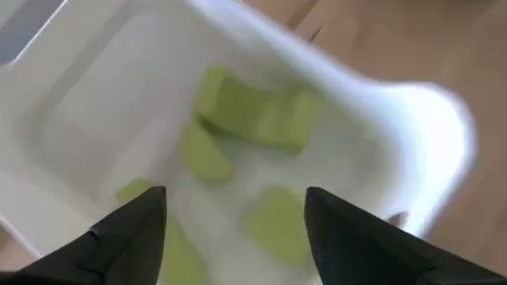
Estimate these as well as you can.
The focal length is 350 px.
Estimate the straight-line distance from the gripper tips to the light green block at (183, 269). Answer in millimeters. Approx. 94 mm.
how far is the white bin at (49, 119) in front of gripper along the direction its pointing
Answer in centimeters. Approx. 11.6 cm.
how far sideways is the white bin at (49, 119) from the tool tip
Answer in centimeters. Left 11.2 cm.
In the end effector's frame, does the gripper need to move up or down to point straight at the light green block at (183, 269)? Down.
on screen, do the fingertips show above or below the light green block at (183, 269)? Above.
